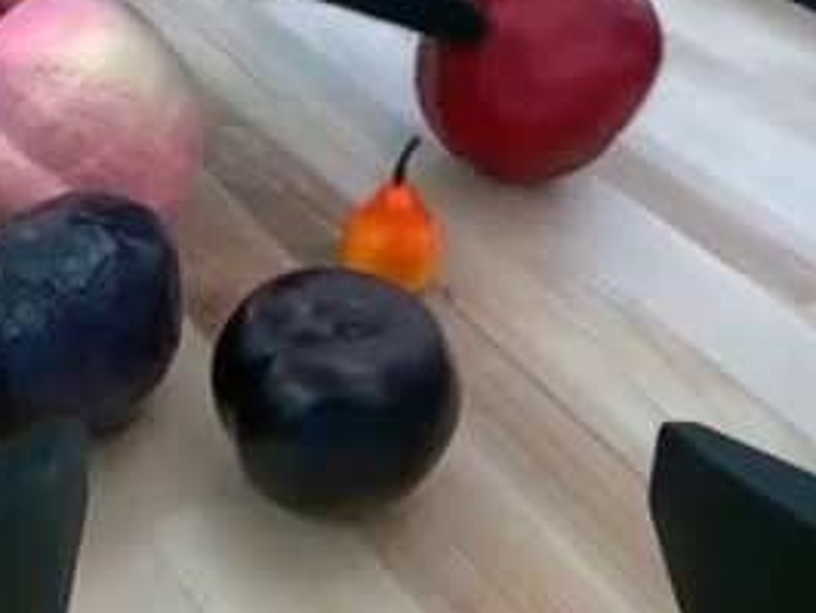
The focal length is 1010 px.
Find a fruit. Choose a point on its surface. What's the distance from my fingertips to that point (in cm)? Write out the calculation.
Where the fingertips would meet: pixel (377, 464), depth ≈ 10.9 cm
Fruit: pixel (534, 97), depth ≈ 31.8 cm
Ahead = object depth − fingertip depth = 31.8 − 10.9 = 20.9 cm
Right of the fingertips ≈ 7.0 cm
Down from the fingertips ≈ -8.1 cm
Total distance = √(ahead² + right² + down²) = √(20.9² + 7.0² + (-8.1)²) = 23.5 cm
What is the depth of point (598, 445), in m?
0.27
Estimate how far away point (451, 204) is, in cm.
35.1
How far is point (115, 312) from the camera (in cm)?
23.0
